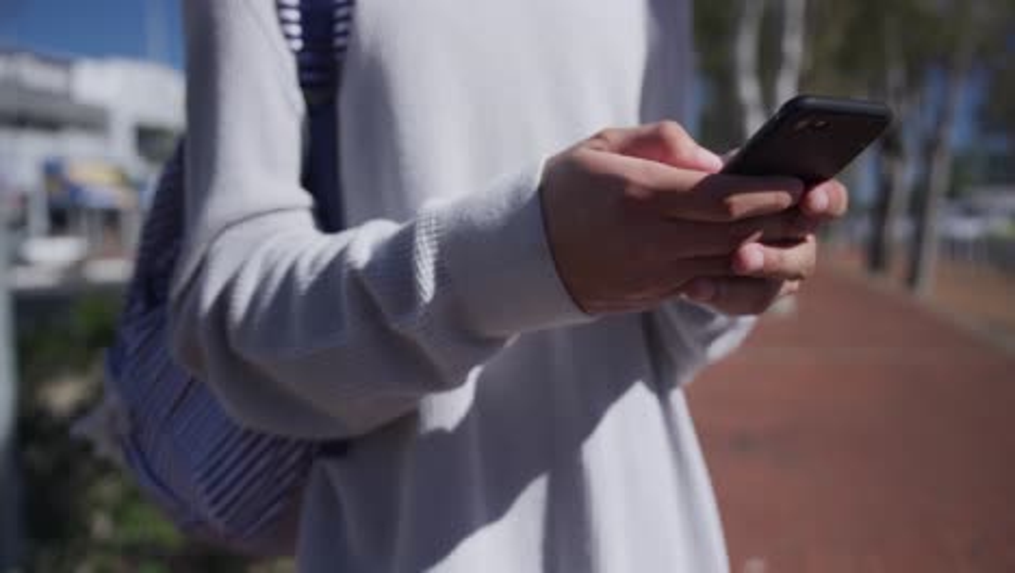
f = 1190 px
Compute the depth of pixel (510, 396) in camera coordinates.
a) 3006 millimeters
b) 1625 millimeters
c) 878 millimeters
c

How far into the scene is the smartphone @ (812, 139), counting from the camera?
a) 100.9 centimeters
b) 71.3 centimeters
b

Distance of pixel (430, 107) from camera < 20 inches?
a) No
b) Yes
a

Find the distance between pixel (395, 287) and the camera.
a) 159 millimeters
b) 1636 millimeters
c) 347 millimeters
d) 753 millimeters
d

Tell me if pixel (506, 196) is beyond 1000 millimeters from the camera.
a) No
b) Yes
a

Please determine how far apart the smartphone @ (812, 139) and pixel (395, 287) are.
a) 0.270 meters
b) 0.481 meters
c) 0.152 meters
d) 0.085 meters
a

